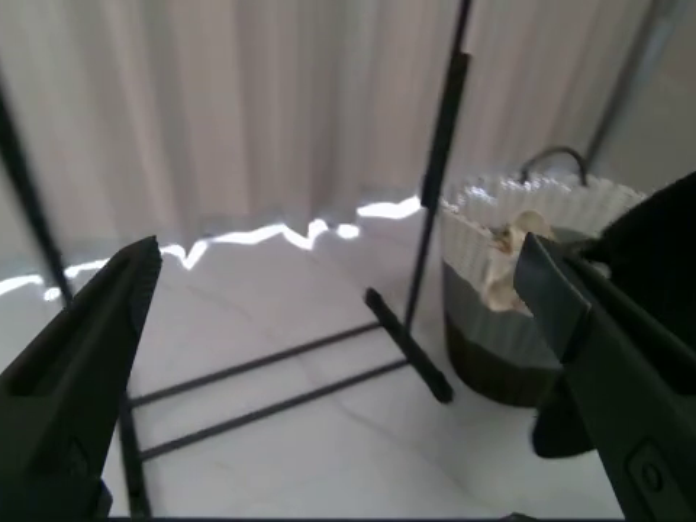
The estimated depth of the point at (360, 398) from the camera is 1.14 meters.
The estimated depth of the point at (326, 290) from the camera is 1.43 meters.
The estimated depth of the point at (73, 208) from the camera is 1.31 meters.
